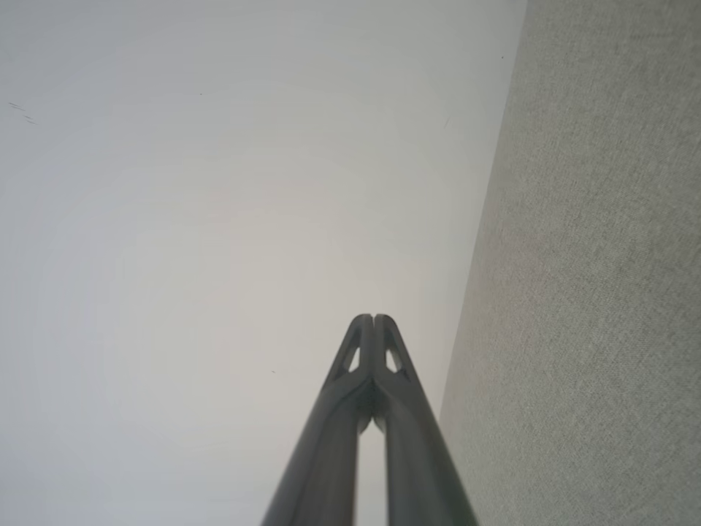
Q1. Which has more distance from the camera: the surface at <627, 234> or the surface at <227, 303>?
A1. the surface at <227, 303>

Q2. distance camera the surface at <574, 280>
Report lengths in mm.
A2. 206 millimeters

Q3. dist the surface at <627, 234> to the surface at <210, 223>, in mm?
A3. 503 millimeters

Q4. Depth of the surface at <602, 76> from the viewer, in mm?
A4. 184 millimeters

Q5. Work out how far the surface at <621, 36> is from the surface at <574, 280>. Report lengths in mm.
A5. 130 millimeters

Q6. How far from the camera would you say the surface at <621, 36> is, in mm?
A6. 168 millimeters

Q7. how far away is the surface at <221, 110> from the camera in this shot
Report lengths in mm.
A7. 476 millimeters

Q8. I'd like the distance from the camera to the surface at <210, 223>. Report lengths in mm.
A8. 534 millimeters

